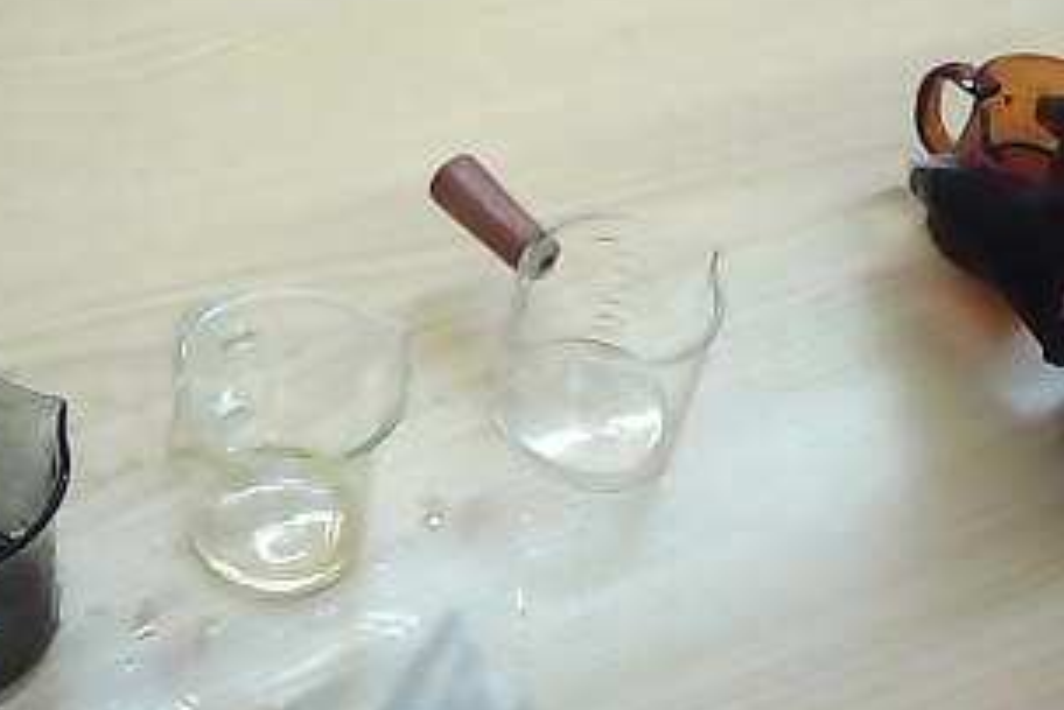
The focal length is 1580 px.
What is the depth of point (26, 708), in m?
0.393
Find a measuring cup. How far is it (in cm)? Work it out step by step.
Position in the image: (617, 299)
Endpoints: (509, 309), (695, 382)
Size in pixels = sqrt((695 - 509)**2 + (382 - 309)**2) = 200 px
Actual size ~ 6.4 cm
Depth = focal length * actual size / size in pixels = 1580 * 6.4 / 200 = 50.6 cm
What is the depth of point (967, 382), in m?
0.524
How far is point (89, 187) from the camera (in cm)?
52.9
